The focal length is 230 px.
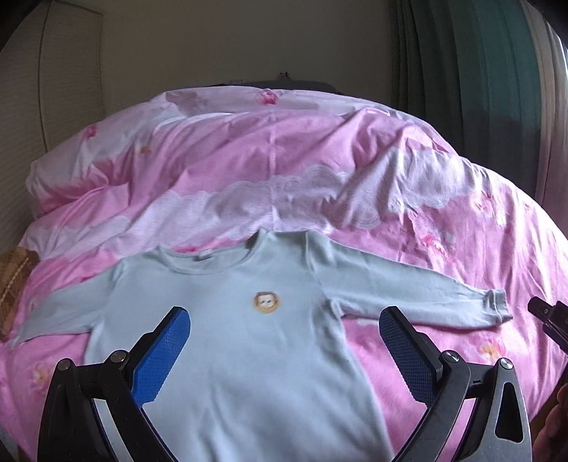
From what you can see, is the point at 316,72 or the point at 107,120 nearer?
the point at 107,120

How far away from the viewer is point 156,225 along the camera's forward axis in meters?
0.384

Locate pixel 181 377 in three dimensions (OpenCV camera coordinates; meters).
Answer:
(-0.099, 0.140, 0.171)

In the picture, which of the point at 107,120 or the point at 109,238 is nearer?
the point at 109,238

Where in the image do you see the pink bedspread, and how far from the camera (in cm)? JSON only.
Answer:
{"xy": [454, 244], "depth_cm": 30.5}

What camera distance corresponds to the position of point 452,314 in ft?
0.745

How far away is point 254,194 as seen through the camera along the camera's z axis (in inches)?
15.83

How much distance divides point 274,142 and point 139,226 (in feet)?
1.018

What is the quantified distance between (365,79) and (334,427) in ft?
8.183

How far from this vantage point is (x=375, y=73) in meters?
1.764

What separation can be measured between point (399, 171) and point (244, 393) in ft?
1.309

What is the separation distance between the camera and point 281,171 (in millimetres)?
403

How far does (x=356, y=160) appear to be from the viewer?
409 millimetres

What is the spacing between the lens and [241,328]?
228mm

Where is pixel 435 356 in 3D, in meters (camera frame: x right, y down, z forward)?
(0.054, 0.044, 0.059)

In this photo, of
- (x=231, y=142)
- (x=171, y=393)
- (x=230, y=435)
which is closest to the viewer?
(x=230, y=435)

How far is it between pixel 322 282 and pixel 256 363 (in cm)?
13.1

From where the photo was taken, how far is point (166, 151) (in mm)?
484
